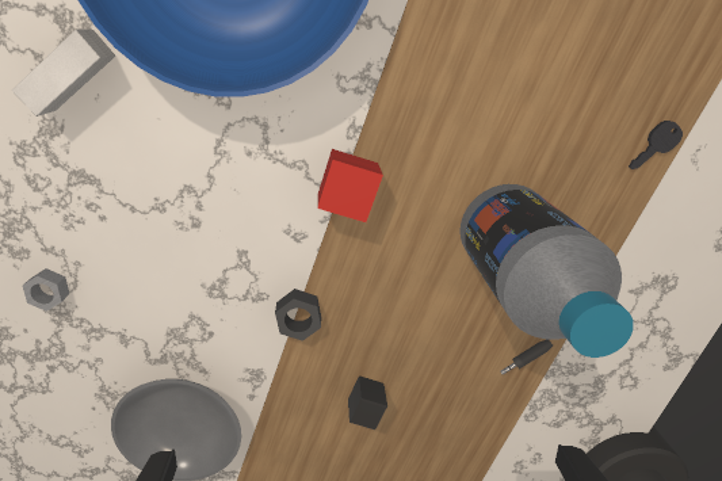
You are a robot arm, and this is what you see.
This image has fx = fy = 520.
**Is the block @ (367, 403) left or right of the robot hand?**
right

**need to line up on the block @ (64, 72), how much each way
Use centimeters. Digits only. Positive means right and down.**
-16.6, -7.4

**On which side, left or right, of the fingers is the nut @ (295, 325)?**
left

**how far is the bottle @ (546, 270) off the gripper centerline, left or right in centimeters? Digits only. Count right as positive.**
10.6

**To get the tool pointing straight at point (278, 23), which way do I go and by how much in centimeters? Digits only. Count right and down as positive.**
-3.7, -10.2

